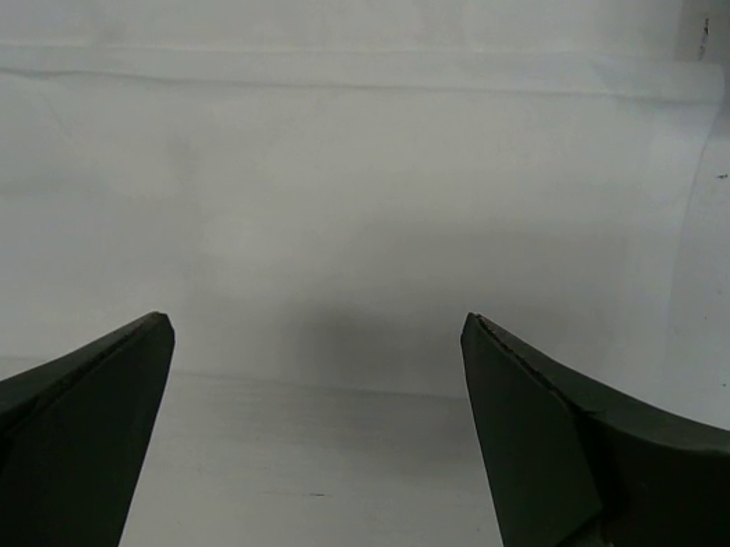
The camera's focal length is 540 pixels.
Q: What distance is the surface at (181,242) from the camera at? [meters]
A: 0.246 meters
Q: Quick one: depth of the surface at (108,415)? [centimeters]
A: 10.6 centimeters
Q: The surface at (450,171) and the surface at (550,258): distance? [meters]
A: 0.057 meters
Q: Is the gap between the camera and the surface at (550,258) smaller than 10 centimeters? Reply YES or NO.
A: NO
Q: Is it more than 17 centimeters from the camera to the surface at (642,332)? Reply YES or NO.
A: YES
